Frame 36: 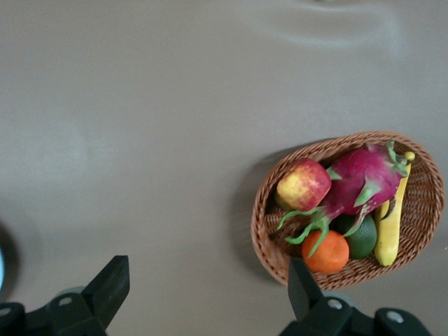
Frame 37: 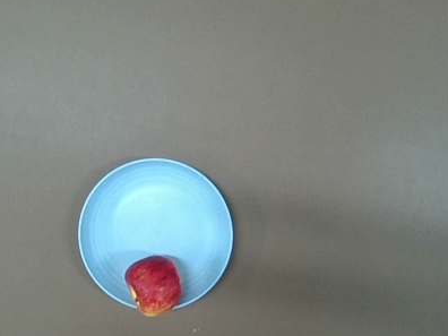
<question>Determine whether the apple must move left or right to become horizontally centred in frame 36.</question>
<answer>left</answer>
